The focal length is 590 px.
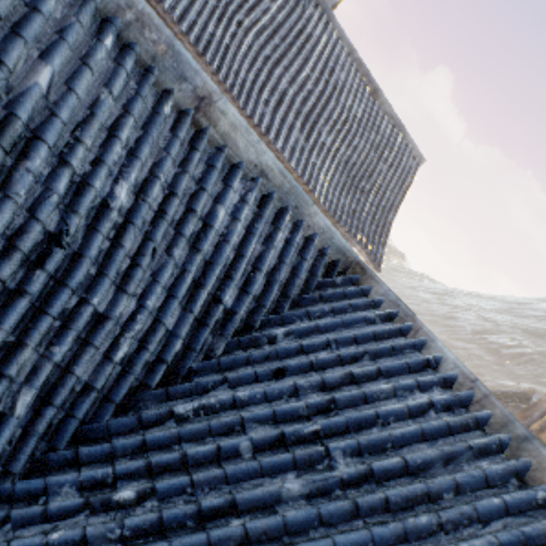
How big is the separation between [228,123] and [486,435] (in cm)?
263

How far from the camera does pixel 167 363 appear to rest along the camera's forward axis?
151 inches

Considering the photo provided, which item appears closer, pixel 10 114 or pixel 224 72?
pixel 10 114

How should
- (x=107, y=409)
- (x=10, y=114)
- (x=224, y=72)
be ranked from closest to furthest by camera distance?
(x=10, y=114) < (x=107, y=409) < (x=224, y=72)

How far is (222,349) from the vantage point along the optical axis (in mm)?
4167

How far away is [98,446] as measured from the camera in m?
3.33

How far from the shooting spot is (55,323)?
3285 millimetres

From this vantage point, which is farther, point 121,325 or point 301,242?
point 301,242

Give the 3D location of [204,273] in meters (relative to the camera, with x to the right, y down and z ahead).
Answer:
(-0.50, 0.01, 4.07)

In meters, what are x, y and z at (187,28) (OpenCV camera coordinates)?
(-1.66, -4.55, 11.07)

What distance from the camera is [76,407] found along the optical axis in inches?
133

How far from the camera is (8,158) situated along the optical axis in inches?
121

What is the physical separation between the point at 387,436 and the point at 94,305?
190cm

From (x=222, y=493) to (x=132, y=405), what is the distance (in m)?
0.89

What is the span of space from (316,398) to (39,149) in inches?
88.4

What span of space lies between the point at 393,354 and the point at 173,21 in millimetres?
8807

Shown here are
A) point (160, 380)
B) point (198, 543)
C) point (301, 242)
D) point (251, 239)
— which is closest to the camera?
point (198, 543)

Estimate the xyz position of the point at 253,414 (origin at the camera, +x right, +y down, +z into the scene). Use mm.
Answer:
(-137, 882, 3596)

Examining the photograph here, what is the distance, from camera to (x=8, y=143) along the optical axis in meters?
3.04

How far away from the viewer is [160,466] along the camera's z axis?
3.25m

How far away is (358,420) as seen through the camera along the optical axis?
142 inches

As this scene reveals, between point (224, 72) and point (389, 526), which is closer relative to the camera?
point (389, 526)

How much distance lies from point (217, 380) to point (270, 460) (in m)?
0.75
